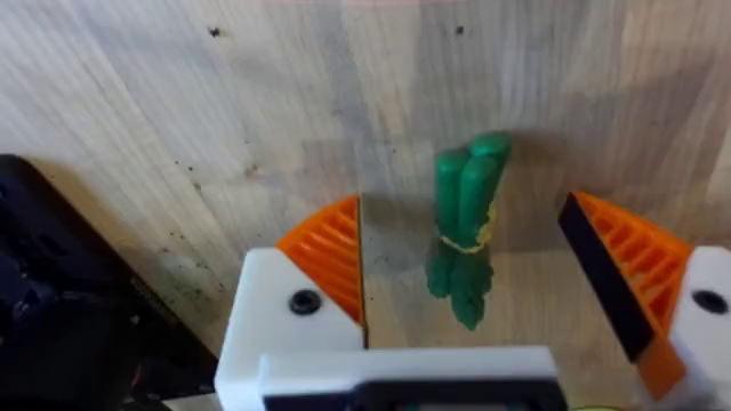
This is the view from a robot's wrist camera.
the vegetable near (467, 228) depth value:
178 millimetres
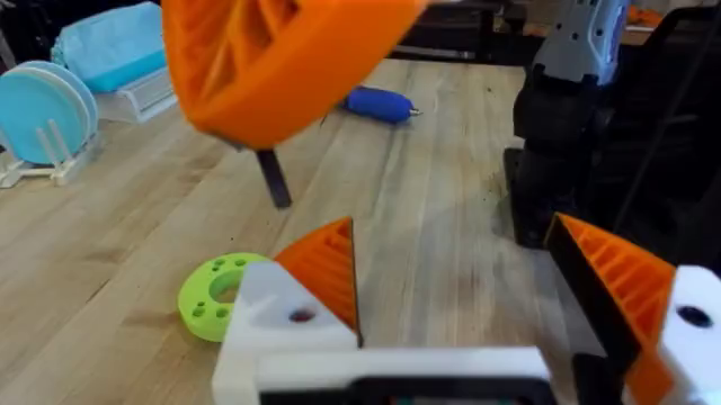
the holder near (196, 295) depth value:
344 millimetres
